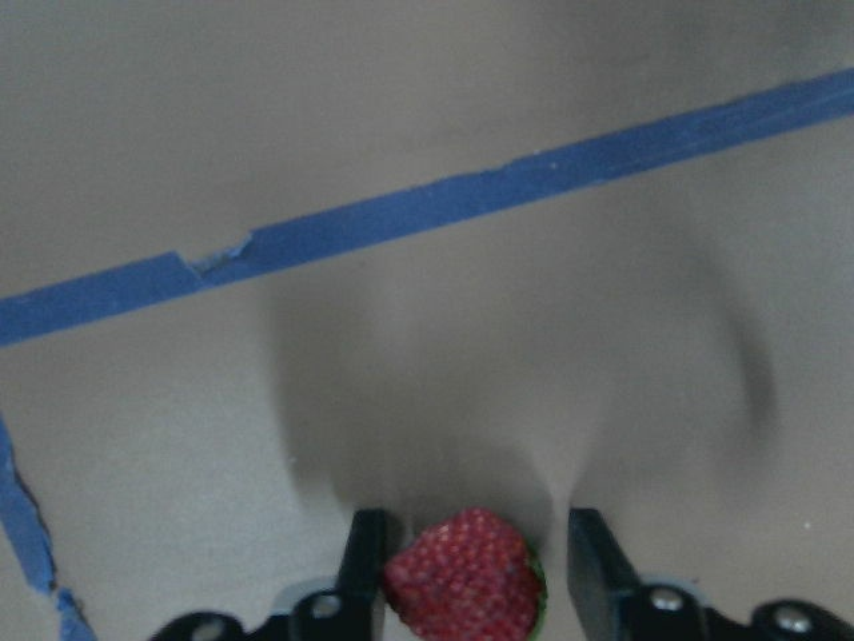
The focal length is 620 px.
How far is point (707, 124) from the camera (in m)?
0.138
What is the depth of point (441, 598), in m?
0.127
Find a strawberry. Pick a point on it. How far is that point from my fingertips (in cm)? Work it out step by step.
Where the fingertips would meet: at (476, 546), depth ≈ 16.0 cm
Strawberry: at (467, 584), depth ≈ 12.8 cm
Ahead = object depth − fingertip depth = 12.8 − 16.0 = -3.2 cm
Right of the fingertips ≈ -0.4 cm
Down from the fingertips ≈ -0.4 cm
Distance = √(ahead² + right² + down²) = √((-3.2)² + (-0.4)² + (-0.4)²) = 3.2 cm
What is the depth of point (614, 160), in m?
0.138
